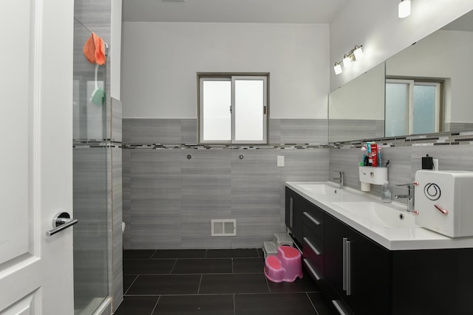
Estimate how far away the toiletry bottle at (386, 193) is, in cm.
171.5
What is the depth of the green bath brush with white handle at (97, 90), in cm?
161.7
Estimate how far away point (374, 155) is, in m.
1.828
